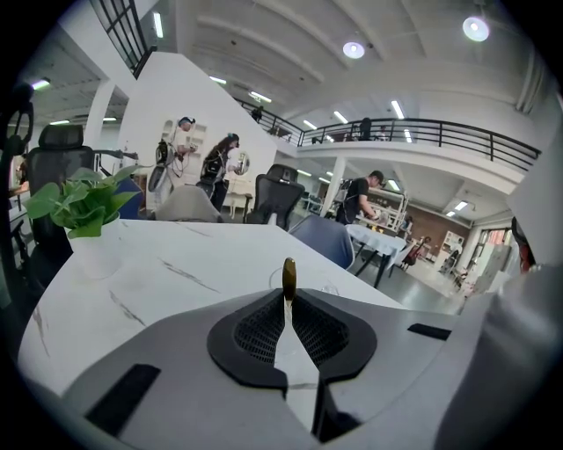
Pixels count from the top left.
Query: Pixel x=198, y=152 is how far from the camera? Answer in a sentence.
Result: Looking through the camera, pixel x=198, y=152 is about 2.222 m away.
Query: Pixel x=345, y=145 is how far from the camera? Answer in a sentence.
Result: Looking through the camera, pixel x=345, y=145 is about 3.088 m away.
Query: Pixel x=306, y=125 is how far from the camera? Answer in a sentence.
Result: Looking through the camera, pixel x=306, y=125 is about 4.616 m away.
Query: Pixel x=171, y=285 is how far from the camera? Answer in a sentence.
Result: Looking through the camera, pixel x=171, y=285 is about 0.172 m away.
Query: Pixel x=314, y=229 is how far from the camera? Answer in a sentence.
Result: Looking through the camera, pixel x=314, y=229 is about 0.827 m away.
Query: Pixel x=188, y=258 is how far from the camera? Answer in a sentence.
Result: Looking through the camera, pixel x=188, y=258 is about 0.251 m away.
